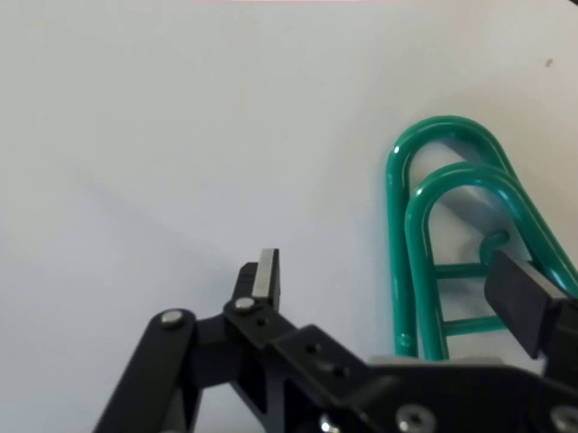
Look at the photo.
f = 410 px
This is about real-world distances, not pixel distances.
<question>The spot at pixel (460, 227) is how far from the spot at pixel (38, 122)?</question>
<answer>It's about 186mm.</answer>
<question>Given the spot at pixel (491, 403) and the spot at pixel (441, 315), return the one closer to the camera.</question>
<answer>The spot at pixel (491, 403) is nearer the lens.</answer>
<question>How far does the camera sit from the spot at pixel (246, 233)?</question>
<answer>176mm from the camera.</answer>
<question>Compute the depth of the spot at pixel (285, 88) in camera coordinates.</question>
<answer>It's 172mm away.</answer>
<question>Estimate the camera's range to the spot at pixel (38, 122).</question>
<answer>Approximately 183mm.</answer>
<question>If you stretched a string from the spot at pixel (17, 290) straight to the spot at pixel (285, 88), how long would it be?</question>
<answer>Estimated: 148mm.</answer>
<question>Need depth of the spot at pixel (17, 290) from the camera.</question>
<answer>Around 187mm.</answer>
